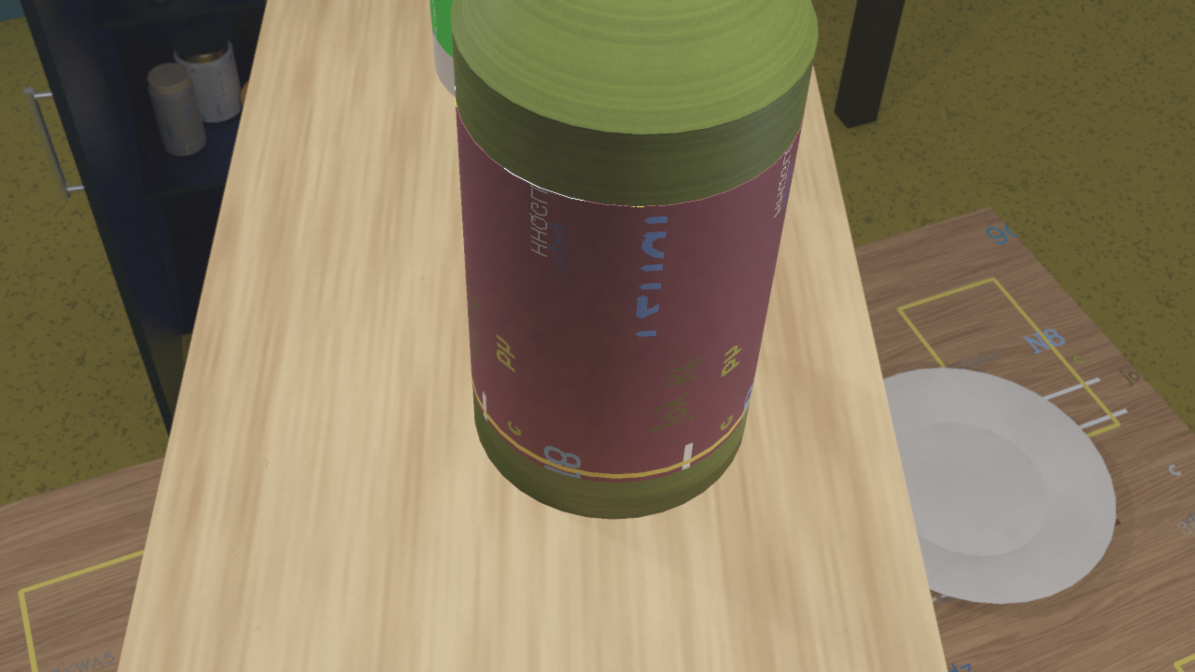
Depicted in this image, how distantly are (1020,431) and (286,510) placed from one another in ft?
2.494

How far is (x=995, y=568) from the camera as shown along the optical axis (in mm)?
893

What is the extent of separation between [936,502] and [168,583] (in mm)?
717

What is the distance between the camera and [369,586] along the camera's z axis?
0.989 ft

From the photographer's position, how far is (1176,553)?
0.917 metres

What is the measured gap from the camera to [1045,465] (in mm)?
955

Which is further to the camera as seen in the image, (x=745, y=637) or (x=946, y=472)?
(x=946, y=472)

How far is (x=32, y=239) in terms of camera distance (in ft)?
7.776

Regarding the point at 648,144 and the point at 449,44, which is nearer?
the point at 648,144

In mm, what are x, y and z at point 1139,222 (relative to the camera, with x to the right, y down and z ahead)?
(1003, -210, 2492)

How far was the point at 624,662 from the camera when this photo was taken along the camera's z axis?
29.1 cm

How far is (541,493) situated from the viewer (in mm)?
315

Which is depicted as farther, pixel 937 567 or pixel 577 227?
pixel 937 567

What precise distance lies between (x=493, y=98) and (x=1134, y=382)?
893mm

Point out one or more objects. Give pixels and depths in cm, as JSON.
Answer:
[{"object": "plate", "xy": [998, 486], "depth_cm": 94.4}]

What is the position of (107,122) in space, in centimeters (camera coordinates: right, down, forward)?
(-65.6, -28.6, 180.5)

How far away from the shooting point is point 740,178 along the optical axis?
9.60 inches

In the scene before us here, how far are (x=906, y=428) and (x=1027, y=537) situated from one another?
11.4 cm
